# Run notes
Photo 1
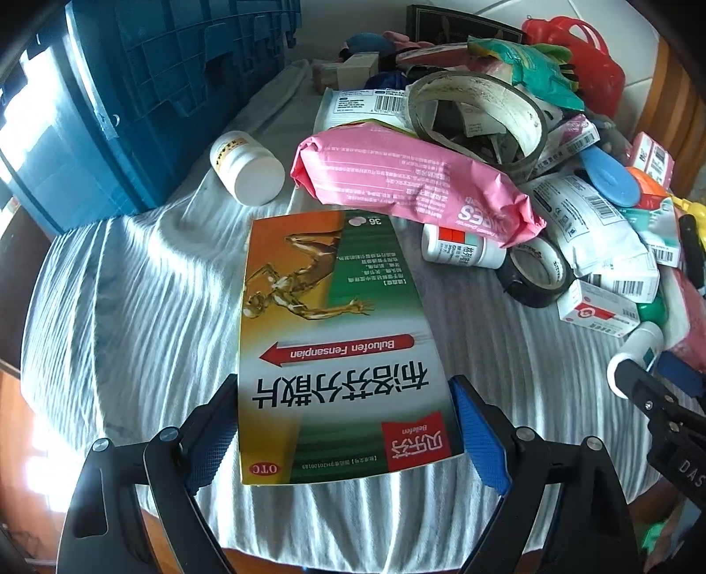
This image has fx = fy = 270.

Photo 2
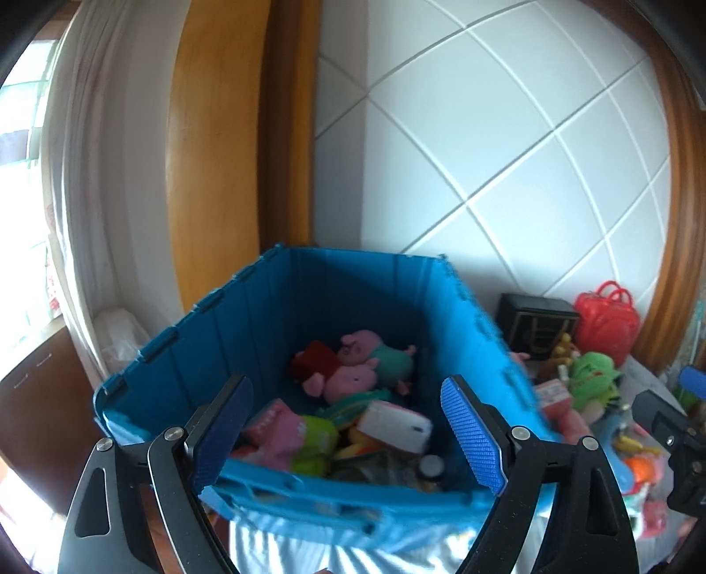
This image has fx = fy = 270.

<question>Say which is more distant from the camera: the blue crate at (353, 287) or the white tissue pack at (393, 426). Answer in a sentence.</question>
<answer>The blue crate is farther.</answer>
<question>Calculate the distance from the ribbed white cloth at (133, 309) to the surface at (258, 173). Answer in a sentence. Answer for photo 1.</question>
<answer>It comes to 14.1 cm.</answer>
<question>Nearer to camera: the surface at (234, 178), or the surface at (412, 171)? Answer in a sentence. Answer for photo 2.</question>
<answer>The closer one is the surface at (234, 178).</answer>
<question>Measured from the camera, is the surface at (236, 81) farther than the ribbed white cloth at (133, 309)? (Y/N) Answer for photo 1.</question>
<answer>Y</answer>
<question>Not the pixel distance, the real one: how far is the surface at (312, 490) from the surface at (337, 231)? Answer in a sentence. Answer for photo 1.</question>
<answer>The distance is about 13.1 cm.</answer>
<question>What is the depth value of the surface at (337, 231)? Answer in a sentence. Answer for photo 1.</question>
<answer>The surface at (337, 231) sits about 14.0 cm away.</answer>
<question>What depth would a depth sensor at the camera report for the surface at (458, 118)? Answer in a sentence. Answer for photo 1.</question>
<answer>The depth is 18.2 cm.</answer>
